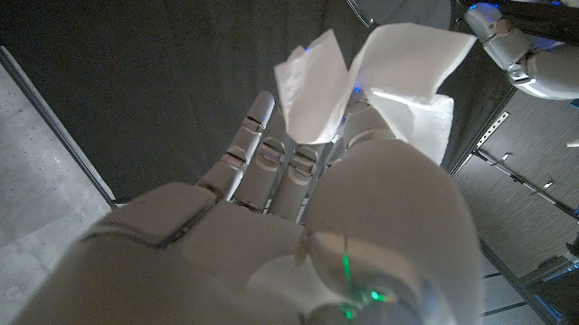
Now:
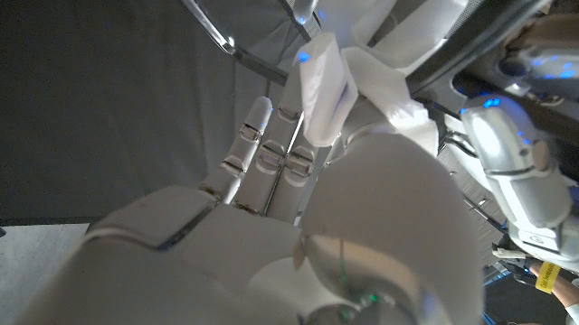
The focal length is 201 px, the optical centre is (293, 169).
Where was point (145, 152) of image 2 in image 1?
[224, 140]
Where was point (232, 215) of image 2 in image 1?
on the gripper
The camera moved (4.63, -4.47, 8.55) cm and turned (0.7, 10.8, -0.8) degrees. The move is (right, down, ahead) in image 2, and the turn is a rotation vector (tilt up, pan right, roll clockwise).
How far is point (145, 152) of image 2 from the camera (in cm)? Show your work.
In image 1: (224, 140)
Lens distortion: small
With the camera's turn undone = (224, 140) rotated by (-0.7, -10.8, 0.8) degrees = (179, 139)
Disparity in x = 179 − 145 = 34 px
Pixels from centre = 179 − 293 = -114 px
Depth = (focal length × move right − pixels from centre × move ahead) / disparity = (201 × 4.63 − (-114) × 8.55) / 34 = (930.63 − (-974.7)) / 34 = 1905.33 / 34 = 56.0 cm
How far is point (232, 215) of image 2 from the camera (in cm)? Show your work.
In image 1: it moves with the camera, so can't triangulate
Depth by eye ≈ 6.8 cm
